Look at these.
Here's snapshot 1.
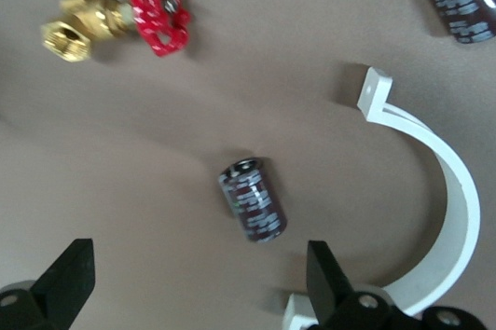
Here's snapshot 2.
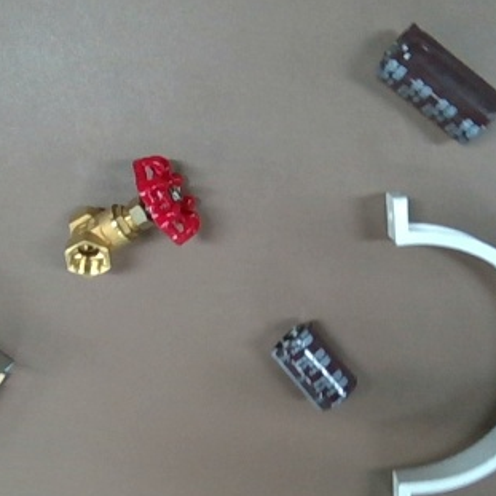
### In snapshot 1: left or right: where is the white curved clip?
right

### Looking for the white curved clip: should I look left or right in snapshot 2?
right

